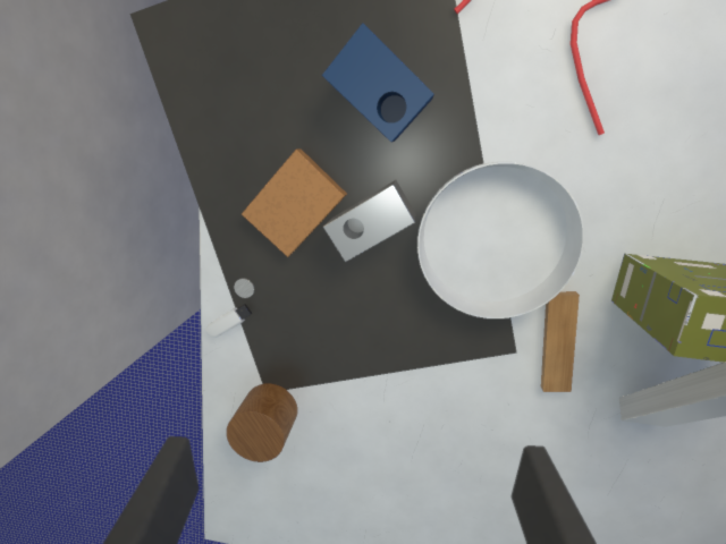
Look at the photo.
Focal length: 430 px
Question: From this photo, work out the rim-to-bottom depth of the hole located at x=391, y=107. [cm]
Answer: 4 cm

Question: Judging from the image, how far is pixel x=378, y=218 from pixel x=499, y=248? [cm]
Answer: 12 cm

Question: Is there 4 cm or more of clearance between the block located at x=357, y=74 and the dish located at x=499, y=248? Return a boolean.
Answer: true

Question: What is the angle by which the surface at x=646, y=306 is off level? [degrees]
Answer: 90 deg

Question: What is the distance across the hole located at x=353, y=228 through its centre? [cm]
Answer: 2 cm

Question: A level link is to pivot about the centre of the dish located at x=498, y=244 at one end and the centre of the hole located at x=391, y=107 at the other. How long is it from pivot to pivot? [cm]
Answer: 14 cm

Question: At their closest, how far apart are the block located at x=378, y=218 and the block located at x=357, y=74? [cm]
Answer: 3 cm

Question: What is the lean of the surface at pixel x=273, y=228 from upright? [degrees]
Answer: 90 deg

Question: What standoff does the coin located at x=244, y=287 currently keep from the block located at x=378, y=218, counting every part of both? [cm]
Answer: 11 cm

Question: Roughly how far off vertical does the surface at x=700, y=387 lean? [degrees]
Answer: 0 deg

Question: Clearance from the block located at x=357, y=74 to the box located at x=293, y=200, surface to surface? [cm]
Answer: 6 cm

